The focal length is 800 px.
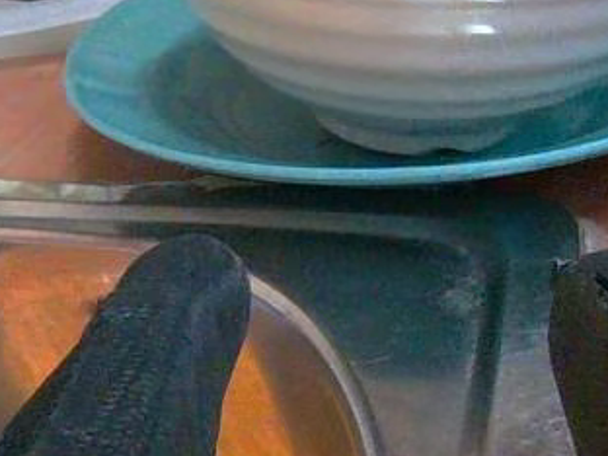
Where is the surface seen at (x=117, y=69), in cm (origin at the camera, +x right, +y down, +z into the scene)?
(-6.4, -5.5, 27.3)

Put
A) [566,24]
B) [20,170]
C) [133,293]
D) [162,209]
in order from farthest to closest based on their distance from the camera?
1. [20,170]
2. [162,209]
3. [566,24]
4. [133,293]

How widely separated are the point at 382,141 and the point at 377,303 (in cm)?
5.7

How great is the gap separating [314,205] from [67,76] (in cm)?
9.4

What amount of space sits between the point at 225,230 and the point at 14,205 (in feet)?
0.27

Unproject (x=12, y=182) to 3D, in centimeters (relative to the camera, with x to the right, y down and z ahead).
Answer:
(-10.1, -1.6, 27.6)

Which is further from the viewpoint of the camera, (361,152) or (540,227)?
(361,152)

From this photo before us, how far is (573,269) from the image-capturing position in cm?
9.4

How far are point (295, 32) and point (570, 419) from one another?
0.382 feet

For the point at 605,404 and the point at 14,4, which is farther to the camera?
the point at 14,4

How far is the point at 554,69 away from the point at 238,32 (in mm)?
79

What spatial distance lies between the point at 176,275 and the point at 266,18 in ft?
0.37

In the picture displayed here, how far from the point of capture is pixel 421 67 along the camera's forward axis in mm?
180

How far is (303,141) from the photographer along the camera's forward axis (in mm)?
257

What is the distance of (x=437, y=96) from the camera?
19.2 centimetres

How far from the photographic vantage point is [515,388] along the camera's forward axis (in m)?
0.16

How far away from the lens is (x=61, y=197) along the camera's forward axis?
0.857 ft

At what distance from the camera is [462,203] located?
0.707ft

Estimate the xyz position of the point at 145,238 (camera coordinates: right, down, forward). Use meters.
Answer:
(-0.047, 0.003, 0.233)

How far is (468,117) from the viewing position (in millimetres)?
202

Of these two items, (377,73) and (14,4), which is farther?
(14,4)

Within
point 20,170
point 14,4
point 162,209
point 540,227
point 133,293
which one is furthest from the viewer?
point 14,4

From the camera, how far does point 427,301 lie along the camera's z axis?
0.19 metres
